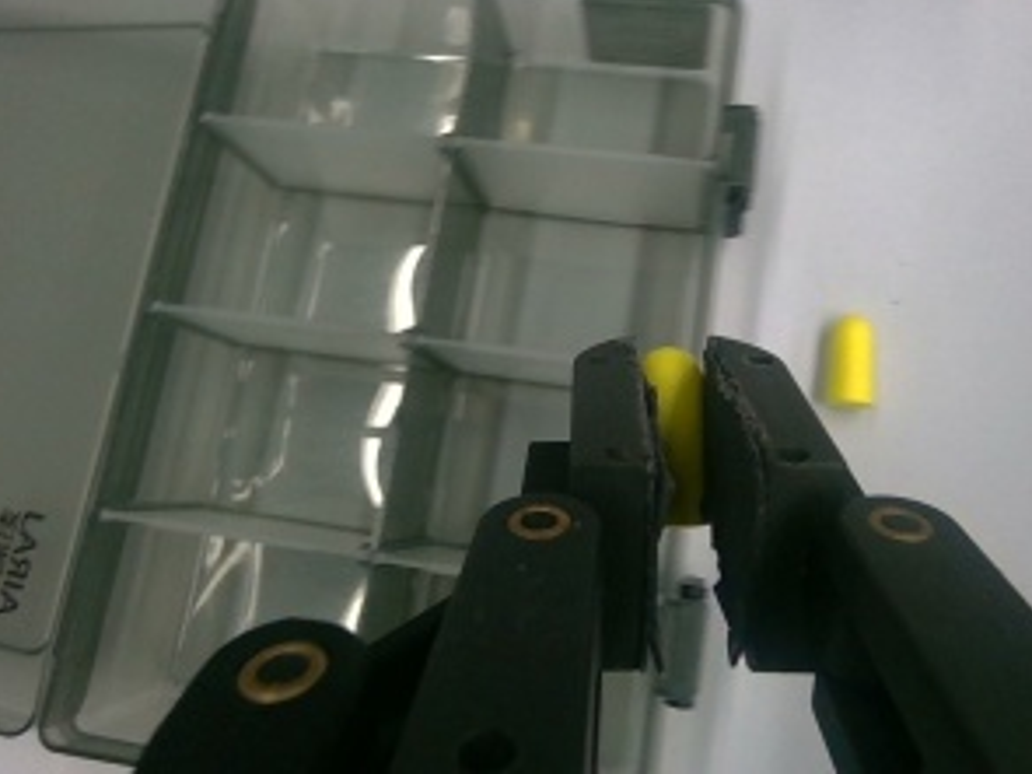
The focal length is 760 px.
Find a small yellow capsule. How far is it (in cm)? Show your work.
Position in the image: (848, 358)
Endpoints: (850, 316), (850, 404)
Size in the image = 404 - 316 = 88 px
Real size ≈ 2.4 cm
Distance = focal length × real size / size in the image = 760 × 2.4 / 88 = 20.7 cm
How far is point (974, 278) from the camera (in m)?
0.21
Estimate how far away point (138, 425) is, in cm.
17.9
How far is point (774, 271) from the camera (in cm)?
21.4
